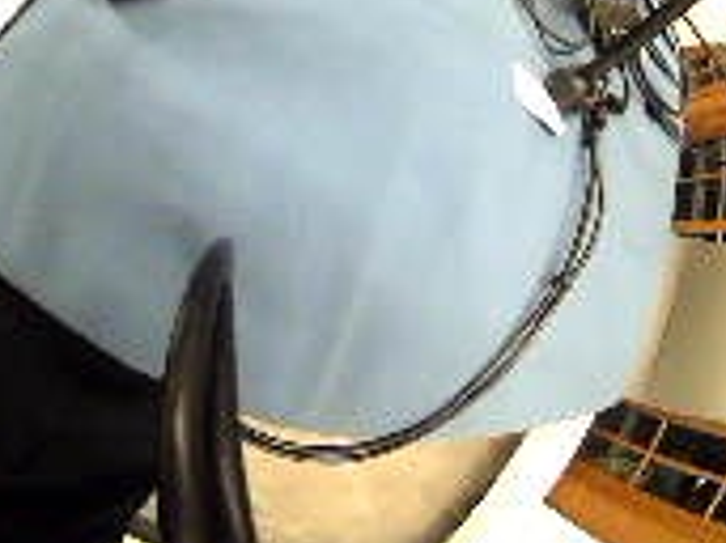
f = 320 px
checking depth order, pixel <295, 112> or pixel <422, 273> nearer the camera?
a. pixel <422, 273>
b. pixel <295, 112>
b
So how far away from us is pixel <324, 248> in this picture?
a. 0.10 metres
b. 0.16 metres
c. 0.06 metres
b
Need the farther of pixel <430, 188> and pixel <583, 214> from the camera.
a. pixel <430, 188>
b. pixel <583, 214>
b
